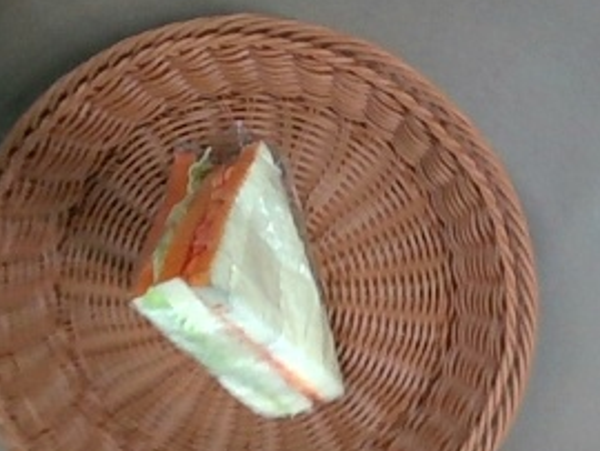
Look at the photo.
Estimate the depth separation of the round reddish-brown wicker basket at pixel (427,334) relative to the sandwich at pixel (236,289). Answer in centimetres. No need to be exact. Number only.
11
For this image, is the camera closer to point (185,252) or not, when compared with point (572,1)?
yes
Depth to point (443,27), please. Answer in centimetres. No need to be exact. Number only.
46
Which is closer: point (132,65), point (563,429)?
point (132,65)
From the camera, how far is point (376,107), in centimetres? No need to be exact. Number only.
44
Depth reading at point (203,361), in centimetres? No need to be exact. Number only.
41
